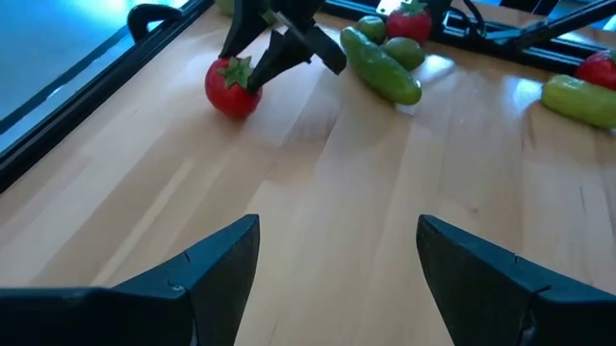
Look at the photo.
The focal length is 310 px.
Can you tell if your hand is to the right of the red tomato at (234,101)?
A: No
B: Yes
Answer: B
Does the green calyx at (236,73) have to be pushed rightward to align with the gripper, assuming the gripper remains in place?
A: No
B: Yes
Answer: B
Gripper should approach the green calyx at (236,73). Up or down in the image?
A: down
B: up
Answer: B
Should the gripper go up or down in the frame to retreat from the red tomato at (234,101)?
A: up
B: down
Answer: B
